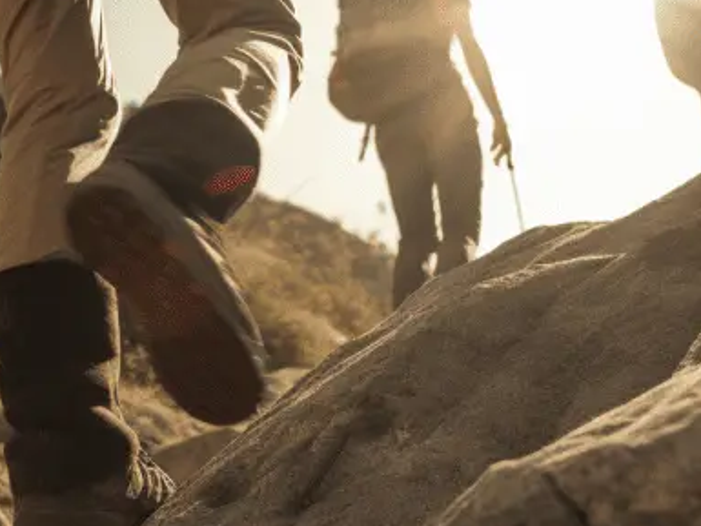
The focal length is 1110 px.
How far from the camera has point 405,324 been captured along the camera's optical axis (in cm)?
238

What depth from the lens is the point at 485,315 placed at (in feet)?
6.75

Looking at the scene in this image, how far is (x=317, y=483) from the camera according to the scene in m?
1.55

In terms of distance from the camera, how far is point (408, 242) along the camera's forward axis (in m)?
5.56

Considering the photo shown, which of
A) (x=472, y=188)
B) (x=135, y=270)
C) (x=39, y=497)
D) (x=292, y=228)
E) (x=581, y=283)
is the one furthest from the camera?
(x=292, y=228)

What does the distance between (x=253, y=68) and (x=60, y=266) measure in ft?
1.39

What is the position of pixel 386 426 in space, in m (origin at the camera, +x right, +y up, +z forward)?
(0.05, -0.24, 1.69)

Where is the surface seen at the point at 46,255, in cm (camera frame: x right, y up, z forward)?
(-47, 1, 169)

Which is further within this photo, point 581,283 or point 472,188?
point 472,188

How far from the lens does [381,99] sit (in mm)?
5529

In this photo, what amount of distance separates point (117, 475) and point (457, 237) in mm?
3926

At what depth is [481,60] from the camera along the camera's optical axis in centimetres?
625

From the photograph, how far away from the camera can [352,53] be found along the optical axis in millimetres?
5626

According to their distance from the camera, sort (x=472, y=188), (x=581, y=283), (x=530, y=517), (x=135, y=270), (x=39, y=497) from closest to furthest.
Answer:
(x=530, y=517)
(x=135, y=270)
(x=39, y=497)
(x=581, y=283)
(x=472, y=188)

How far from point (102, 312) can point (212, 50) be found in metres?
0.44

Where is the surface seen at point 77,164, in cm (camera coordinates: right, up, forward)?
(-44, 16, 176)

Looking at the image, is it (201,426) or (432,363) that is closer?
(432,363)

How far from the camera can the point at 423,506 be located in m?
1.31

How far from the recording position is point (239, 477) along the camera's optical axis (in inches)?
69.7

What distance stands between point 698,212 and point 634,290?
32 centimetres

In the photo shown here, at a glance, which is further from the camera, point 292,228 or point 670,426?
point 292,228

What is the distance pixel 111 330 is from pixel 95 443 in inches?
7.1

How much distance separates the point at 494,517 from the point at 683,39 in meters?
2.08
